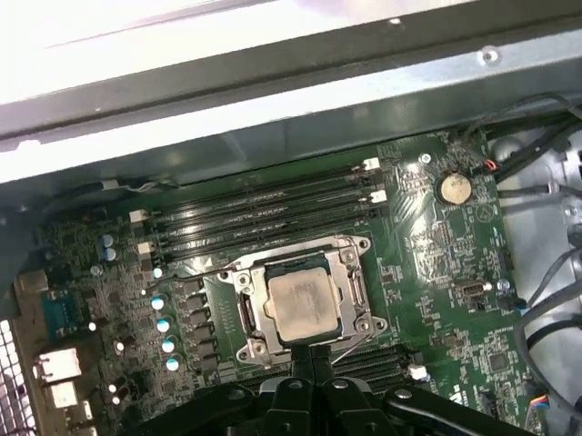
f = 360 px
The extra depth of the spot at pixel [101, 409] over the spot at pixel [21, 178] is 145 mm.
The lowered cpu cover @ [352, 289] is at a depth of 234 mm.
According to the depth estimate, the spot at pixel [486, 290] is 240 mm from the camera.
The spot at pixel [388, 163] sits 238 mm from the camera.
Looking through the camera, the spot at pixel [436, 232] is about 240 mm away.
